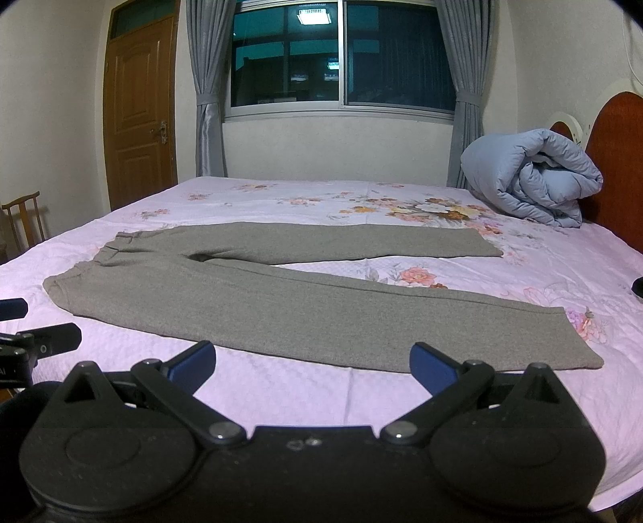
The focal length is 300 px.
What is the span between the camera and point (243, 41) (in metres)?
1.65

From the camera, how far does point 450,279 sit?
1.462ft

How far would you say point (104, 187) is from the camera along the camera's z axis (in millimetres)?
2162

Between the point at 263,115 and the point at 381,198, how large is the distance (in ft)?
4.32

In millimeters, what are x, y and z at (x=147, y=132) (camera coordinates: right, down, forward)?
(-1345, -1139, 1921)

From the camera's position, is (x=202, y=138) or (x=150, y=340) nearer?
(x=150, y=340)

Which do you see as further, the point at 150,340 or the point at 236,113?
the point at 236,113

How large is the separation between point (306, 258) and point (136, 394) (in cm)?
44.3

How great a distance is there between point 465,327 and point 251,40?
2301 mm

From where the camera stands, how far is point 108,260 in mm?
508

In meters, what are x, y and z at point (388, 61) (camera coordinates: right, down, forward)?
(0.488, -1.442, 1.602)

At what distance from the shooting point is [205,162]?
1.82 m

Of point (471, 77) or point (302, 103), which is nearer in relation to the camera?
point (471, 77)

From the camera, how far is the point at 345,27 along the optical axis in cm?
152.7

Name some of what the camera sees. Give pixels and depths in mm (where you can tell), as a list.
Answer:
- wooden chair (24,221)
- curtained window (342,56)
- door (139,121): 1885 mm

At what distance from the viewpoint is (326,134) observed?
1.82m

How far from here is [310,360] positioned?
0.944 ft

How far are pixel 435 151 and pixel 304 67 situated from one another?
107.2 centimetres
